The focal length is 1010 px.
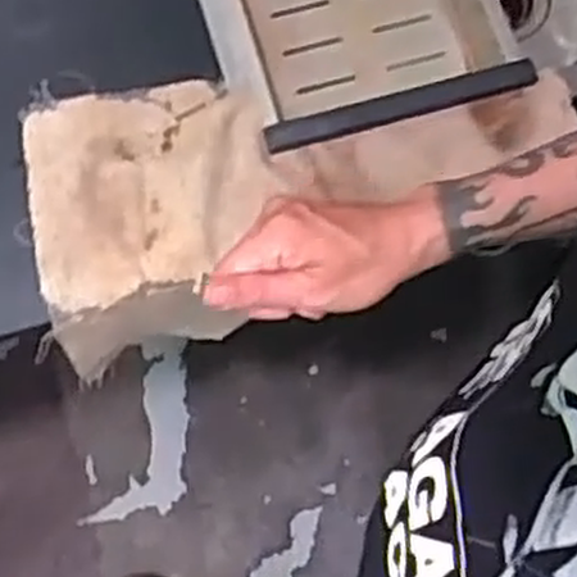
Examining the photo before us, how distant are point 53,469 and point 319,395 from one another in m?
0.421

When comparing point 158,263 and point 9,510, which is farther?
point 9,510

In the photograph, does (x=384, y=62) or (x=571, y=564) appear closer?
(x=571, y=564)

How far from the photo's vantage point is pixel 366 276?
0.581 meters

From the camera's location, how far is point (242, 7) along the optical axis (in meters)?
0.784

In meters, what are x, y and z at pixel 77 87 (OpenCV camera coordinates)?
(-0.152, -0.145, 0.736)

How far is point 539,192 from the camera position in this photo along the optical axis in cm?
56.4

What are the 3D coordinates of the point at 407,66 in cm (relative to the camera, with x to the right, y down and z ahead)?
(9.4, -17.5, 79.4)

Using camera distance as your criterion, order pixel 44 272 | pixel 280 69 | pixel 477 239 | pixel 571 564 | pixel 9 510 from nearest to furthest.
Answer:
pixel 571 564 → pixel 477 239 → pixel 44 272 → pixel 280 69 → pixel 9 510

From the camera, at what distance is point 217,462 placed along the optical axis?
1.571 metres

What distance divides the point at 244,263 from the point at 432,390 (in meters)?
1.061

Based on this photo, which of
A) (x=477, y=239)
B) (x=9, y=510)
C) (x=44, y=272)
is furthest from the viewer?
(x=9, y=510)

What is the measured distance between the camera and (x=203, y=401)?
1578 mm

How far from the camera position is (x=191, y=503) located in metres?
1.560

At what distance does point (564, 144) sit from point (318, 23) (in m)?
0.296

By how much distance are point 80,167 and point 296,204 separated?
202 millimetres

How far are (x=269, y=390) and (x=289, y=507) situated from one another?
0.593 feet

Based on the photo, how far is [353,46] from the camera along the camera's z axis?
2.612ft

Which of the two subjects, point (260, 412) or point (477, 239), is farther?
point (260, 412)

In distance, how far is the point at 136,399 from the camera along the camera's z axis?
157.7cm

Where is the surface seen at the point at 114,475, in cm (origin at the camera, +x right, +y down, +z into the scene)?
(-26.5, 28.4, 156.3)

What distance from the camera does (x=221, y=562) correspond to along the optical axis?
60.66 inches

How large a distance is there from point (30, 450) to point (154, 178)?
0.951 meters
